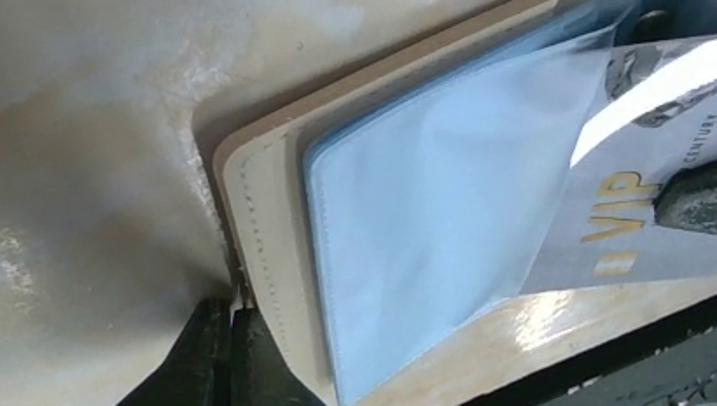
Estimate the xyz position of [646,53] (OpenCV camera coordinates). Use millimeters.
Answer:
(46, -24, 133)

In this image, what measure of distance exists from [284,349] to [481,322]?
7.5cm

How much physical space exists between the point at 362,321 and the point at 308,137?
0.065m

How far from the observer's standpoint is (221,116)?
10.7cm

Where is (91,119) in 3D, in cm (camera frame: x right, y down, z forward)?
(-3.5, -1.1, 9.5)

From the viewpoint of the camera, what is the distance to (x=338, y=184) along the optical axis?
129mm

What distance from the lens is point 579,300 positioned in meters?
0.250

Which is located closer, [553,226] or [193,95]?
[193,95]

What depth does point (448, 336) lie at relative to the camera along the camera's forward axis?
21.9cm

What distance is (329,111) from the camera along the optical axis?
0.375 ft

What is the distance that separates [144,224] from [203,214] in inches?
0.41

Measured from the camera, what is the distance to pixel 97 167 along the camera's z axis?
10.2 centimetres

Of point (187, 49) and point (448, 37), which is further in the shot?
point (448, 37)

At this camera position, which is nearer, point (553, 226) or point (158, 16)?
point (158, 16)

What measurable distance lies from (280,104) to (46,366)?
66 mm

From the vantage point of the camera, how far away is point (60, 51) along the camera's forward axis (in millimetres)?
85

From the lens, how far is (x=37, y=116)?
90mm

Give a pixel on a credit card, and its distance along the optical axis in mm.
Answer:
(698,125), 150 mm
